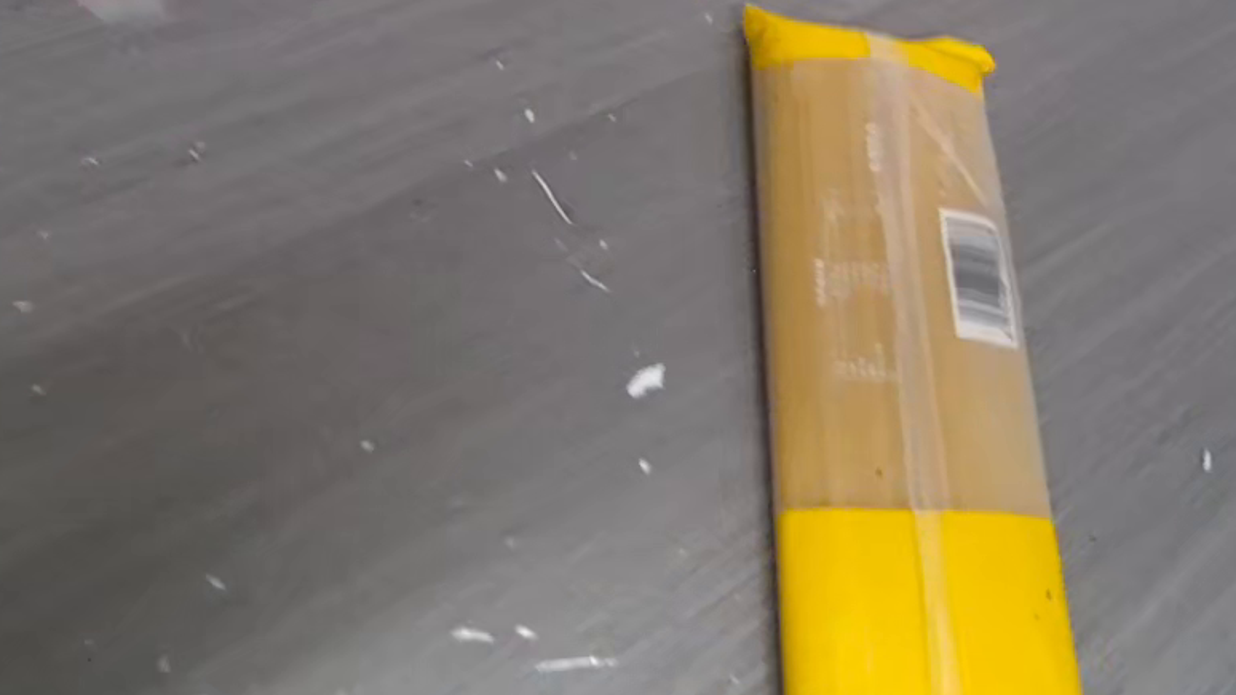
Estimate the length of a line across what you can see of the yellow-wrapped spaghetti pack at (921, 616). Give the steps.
Actual size ≈ 7.8 cm
Edges: (781, 625), (1064, 608)
Apparent size = √((1064 − 781)² + (625 − 608)²) = 284 px
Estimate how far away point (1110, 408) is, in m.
0.354
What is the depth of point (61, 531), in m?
0.241
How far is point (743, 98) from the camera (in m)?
0.350
